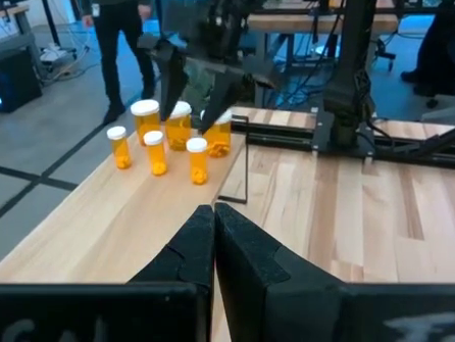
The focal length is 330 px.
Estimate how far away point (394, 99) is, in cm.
266.6
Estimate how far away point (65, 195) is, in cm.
206.6
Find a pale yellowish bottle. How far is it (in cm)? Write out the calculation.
Location: (153, 137)
Opposite edges: (152, 131), (158, 175)
Apparent size = sqrt((158 - 152)^2 + (175 - 131)^2) = 44 px
True size: about 6.6 cm
Distance = focal length * true size / apparent size = 330 * 6.6 / 44 = 49.5 cm
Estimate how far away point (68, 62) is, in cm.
416.8
